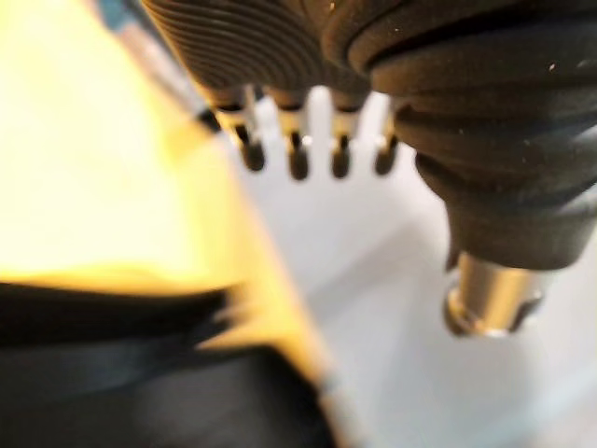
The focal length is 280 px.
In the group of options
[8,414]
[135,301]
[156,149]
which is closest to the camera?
[8,414]

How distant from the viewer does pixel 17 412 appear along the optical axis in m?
0.062

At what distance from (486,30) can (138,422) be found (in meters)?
0.131

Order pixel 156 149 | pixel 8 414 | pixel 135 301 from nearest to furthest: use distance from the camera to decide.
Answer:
pixel 8 414 < pixel 135 301 < pixel 156 149

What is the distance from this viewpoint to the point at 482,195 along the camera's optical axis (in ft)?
0.214

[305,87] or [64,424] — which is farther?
[305,87]

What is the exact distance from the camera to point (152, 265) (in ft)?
0.371

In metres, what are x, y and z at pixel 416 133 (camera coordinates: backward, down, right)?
(-0.065, -0.023, 0.025)

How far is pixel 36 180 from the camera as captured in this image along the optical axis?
11.5cm

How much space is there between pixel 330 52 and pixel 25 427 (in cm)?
11.3

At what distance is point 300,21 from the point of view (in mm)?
70

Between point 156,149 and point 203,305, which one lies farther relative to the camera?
point 156,149

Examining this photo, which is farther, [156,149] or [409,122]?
[156,149]

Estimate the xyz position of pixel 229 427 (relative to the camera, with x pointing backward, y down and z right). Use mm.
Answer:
(-102, 70, -28)

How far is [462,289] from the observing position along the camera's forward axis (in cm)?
9.2

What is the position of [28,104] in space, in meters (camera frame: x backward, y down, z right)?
(-0.174, -0.080, -0.173)

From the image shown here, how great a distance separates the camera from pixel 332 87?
9.6 centimetres

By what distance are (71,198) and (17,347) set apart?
7.9cm

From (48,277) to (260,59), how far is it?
0.084 metres

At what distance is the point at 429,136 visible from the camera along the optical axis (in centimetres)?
6.2

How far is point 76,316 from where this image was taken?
0.234 feet

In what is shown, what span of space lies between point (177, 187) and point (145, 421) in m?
0.133

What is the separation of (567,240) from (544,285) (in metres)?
0.013
